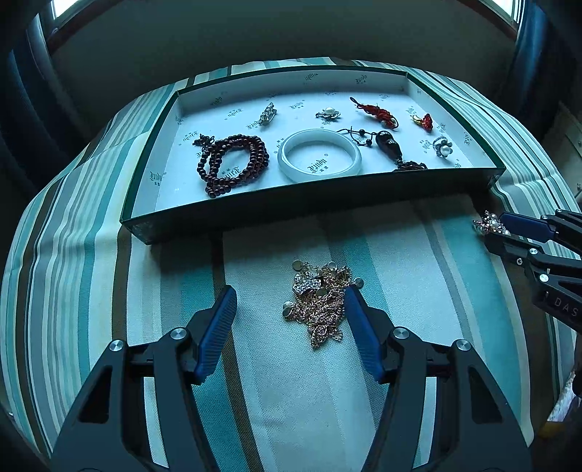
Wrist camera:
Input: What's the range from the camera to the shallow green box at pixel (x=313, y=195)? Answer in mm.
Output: 130mm
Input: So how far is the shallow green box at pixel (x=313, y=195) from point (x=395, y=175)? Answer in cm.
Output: 5.4cm
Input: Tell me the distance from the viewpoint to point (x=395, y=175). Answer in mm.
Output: 125mm
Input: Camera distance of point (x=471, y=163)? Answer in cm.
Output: 17.9cm
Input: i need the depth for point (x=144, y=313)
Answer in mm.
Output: 122mm
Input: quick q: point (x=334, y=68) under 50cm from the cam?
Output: yes
